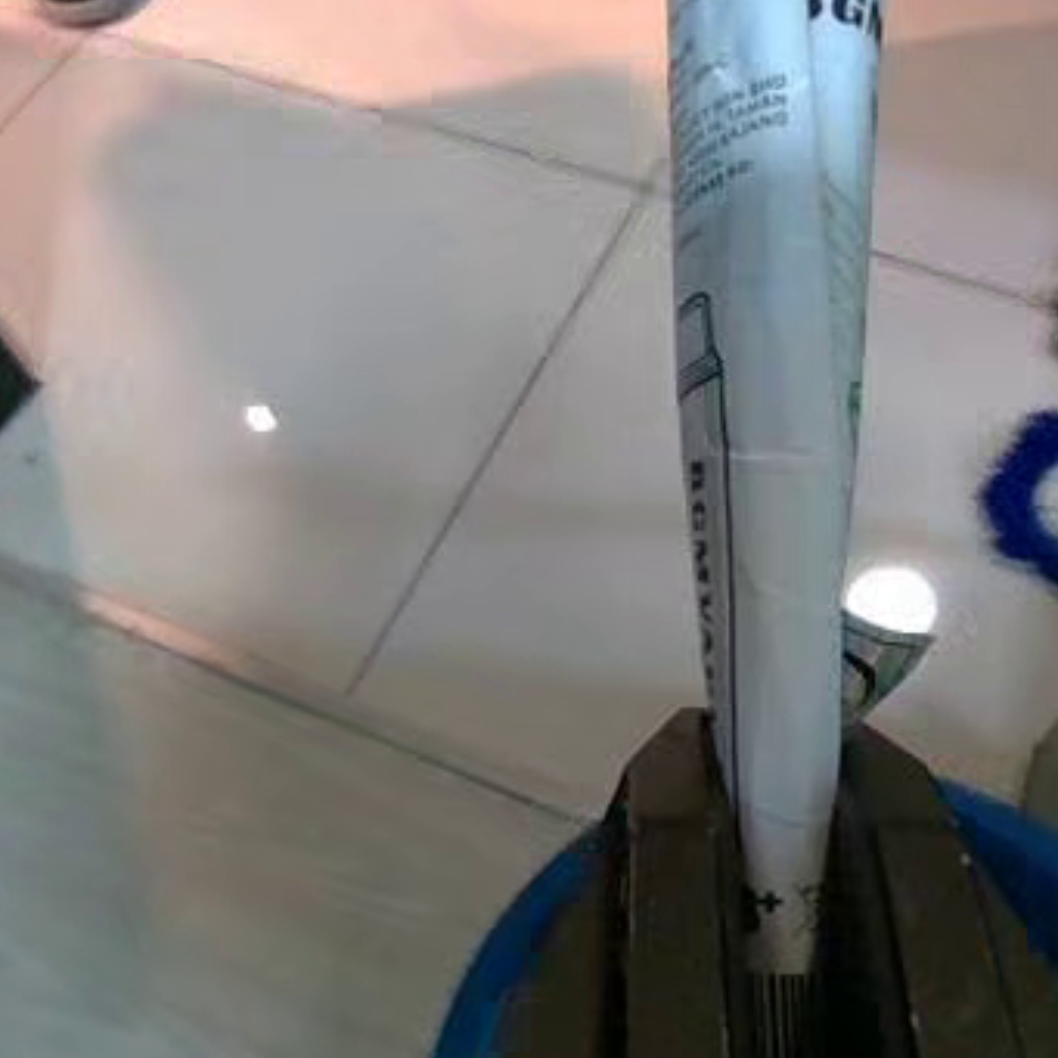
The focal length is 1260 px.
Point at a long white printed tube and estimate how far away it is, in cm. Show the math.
Pixel: (764, 432)
Opposite edges: (680, 421), (844, 407)
Size in the image = sqrt((844 - 680)^2 + (421 - 407)^2) = 165 px
Actual size: about 1.1 cm
Depth = focal length * actual size / size in the image = 1260 * 1.1 / 165 = 8.4 cm
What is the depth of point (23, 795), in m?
0.783
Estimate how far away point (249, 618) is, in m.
0.831
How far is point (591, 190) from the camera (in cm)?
99.1
